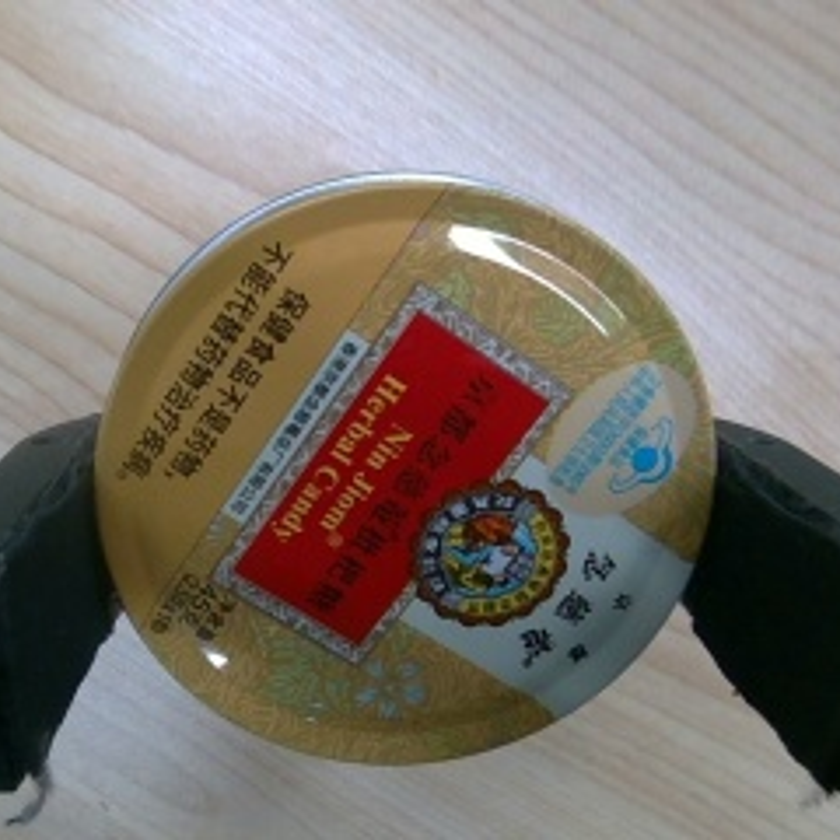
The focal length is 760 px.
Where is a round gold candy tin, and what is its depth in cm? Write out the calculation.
Position in the image: (407, 449)
Endpoints: (121, 377), (689, 566)
Span in the image = √((689 − 121)² + (566 − 377)²) = 599 px
True span ≈ 6.6 cm
Depth = focal length × true span ÷ span in the image = 760 × 6.6 ÷ 599 = 8.4 cm
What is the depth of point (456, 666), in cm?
8.6
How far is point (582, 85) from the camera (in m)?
0.149
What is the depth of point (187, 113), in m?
0.148
